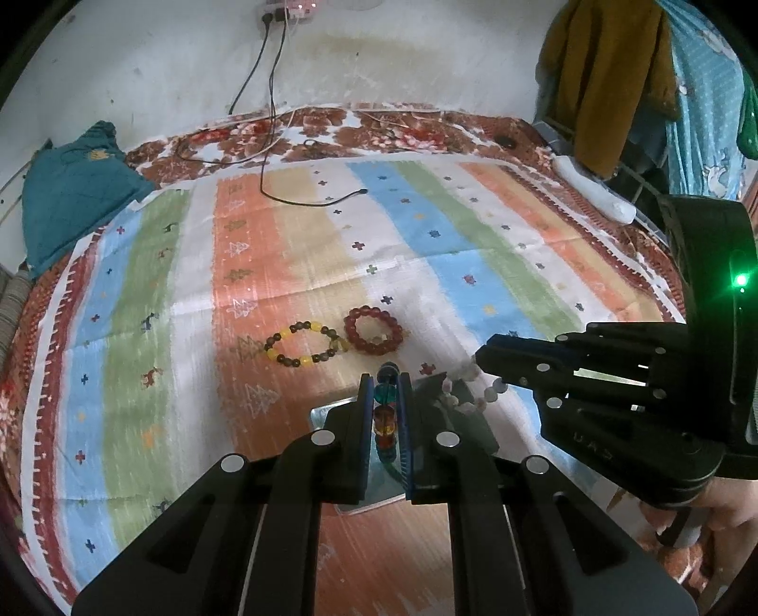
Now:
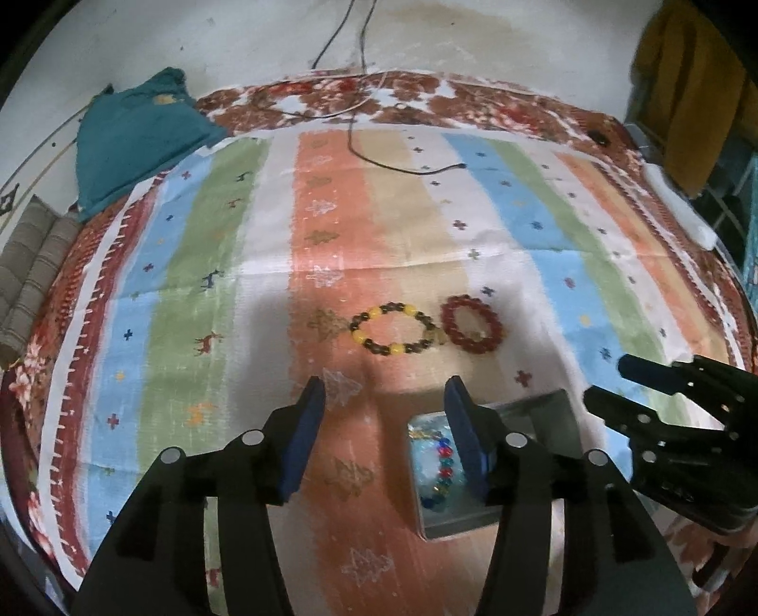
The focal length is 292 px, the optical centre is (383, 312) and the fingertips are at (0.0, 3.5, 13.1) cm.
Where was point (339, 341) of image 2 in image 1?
[256, 360]
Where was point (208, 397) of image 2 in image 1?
[156, 423]
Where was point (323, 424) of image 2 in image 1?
[250, 431]
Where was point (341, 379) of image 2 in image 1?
[261, 391]
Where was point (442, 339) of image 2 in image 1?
[345, 347]
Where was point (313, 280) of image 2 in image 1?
[232, 312]
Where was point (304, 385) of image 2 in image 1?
[231, 400]
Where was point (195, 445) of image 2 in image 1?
[151, 466]
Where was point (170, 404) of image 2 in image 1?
[126, 434]
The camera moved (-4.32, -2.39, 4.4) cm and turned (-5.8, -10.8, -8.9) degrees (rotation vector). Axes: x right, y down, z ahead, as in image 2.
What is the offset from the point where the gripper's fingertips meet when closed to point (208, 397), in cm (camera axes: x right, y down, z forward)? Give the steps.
Same point in image 1: (156, 423)
Lens distortion: too large to triangulate
Depth ~ 23.6 cm
Right of the camera ~ -16.9 cm
Down from the camera ~ 8.2 cm
From the fingertips = (right, down, depth) - fingertips = (-16.9, 8.2, 23.6) - (0.0, 3.5, 13.1) = (-16.9, 4.7, 10.5) cm
Is that point where the fingertips would close? no
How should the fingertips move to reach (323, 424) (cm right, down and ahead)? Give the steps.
Same point in image 1: (250, 431)
Lens distortion: too large to triangulate
Depth ~ 23.2 cm
Right of the camera ~ -5.1 cm
Down from the camera ~ 9.5 cm
From the fingertips = (right, down, depth) - fingertips = (-5.1, 9.5, 23.2) - (0.0, 3.5, 13.1) = (-5.1, 6.0, 10.1) cm
Is that point where the fingertips would close? no
